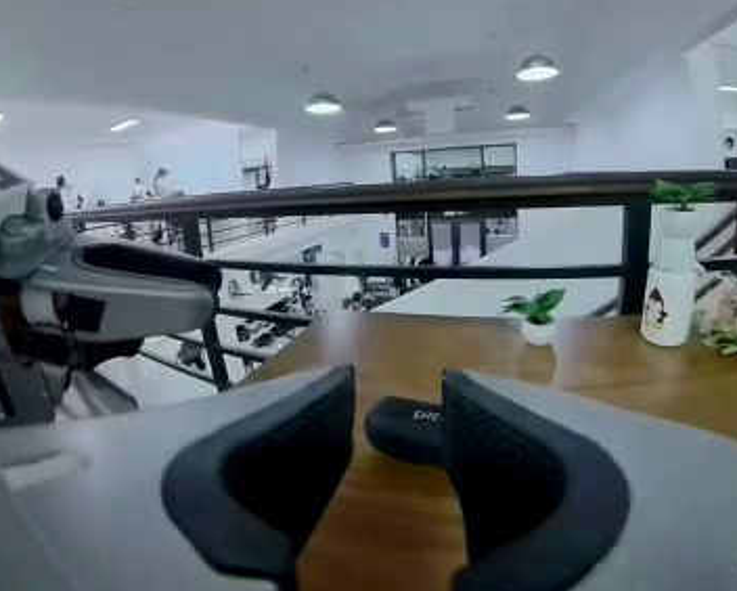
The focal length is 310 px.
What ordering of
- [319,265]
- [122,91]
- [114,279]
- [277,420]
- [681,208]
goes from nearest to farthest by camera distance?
[277,420]
[114,279]
[681,208]
[319,265]
[122,91]

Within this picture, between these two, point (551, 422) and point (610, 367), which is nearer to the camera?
point (551, 422)

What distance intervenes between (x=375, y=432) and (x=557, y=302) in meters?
0.35

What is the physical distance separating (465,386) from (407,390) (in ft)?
1.26

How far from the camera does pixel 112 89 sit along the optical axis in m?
2.44

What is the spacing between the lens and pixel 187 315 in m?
0.16

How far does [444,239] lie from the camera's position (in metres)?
6.63

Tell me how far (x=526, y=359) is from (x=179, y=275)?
1.588 feet

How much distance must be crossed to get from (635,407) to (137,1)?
3.90 m

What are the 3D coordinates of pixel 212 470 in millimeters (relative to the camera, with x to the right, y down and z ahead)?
(-32, 37, 62)

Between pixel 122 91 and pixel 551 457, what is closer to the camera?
pixel 551 457

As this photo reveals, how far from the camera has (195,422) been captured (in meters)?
0.07

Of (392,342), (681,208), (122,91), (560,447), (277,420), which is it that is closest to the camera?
(560,447)

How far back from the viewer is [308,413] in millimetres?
91

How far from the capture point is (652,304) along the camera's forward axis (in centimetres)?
41.3

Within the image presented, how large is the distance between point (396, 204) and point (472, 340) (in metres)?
0.37

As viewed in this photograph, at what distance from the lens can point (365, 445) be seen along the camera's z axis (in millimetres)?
376

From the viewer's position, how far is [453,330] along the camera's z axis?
1.993 ft

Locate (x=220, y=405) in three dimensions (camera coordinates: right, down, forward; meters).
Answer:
(-0.039, 0.031, 0.083)

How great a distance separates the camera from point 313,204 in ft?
2.67

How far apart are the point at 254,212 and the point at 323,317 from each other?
0.42m

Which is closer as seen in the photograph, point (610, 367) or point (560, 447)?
point (560, 447)

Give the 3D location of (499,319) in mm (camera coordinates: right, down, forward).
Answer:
(261, 56, 615)
